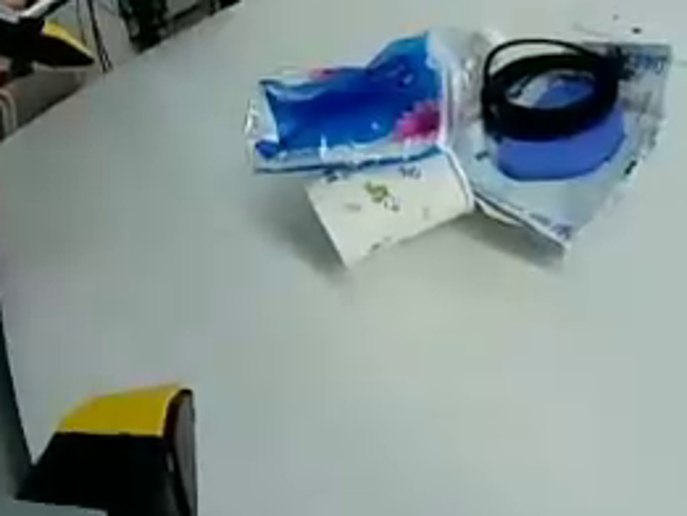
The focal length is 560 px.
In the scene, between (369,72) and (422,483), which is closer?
(422,483)

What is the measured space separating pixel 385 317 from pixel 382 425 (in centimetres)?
6.6

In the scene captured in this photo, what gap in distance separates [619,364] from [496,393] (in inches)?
2.44

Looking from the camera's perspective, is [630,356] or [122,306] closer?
[630,356]

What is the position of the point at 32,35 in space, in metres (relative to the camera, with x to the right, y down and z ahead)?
(-0.231, -0.142, 0.332)

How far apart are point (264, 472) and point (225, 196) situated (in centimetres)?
22.4

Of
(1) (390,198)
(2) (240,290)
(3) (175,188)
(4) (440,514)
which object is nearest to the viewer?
(4) (440,514)

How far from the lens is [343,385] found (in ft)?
0.937

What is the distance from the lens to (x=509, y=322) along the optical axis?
281 mm

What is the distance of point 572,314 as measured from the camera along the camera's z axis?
0.272m

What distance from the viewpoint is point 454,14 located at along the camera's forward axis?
1.751 ft

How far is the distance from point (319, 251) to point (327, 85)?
10.4 centimetres

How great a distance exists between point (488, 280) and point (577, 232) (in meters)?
0.058

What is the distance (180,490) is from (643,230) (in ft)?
0.946

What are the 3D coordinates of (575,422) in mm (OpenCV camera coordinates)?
(102, 80, 234)

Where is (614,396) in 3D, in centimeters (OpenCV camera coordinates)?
(12.3, 7.0, 23.5)

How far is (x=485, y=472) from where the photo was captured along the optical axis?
0.233 m

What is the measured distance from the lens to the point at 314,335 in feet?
1.023

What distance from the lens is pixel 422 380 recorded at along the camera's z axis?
0.901 feet

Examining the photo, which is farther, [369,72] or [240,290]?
[240,290]

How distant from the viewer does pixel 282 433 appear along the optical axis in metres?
0.276

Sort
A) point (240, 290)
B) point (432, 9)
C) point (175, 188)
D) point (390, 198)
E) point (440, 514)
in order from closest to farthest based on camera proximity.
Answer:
point (440, 514) → point (390, 198) → point (240, 290) → point (175, 188) → point (432, 9)

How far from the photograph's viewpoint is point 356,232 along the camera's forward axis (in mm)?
308
